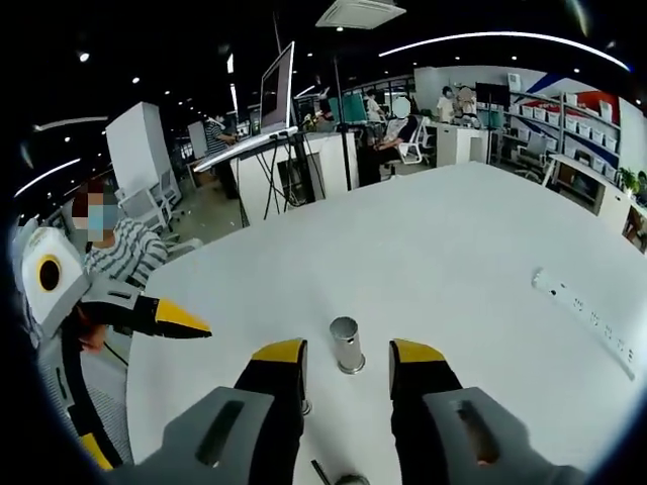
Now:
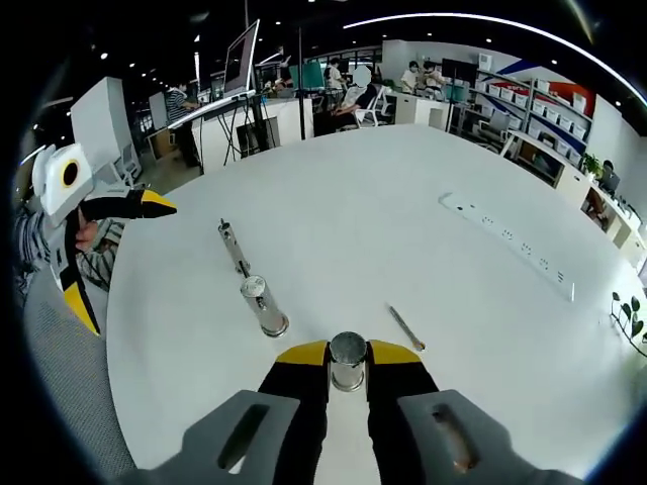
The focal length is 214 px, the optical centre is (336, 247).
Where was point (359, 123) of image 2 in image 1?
[403, 158]
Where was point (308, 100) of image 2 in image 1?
[350, 134]
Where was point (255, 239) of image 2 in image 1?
[311, 358]
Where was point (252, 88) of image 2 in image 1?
[293, 125]
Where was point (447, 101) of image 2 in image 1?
[485, 128]
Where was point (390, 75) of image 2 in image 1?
[426, 104]
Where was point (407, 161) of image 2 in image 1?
[483, 219]
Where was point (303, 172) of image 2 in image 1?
[366, 241]
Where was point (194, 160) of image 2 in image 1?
[235, 192]
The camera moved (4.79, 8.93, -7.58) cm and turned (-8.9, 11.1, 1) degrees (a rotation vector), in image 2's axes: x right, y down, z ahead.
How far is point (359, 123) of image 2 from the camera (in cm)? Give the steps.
In image 1: (403, 158)
Lens distortion: too large to triangulate
Depth ≈ 206.4 cm
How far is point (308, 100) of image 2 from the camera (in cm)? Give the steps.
In image 1: (350, 134)
Lens distortion: too large to triangulate
Depth ≈ 166.7 cm
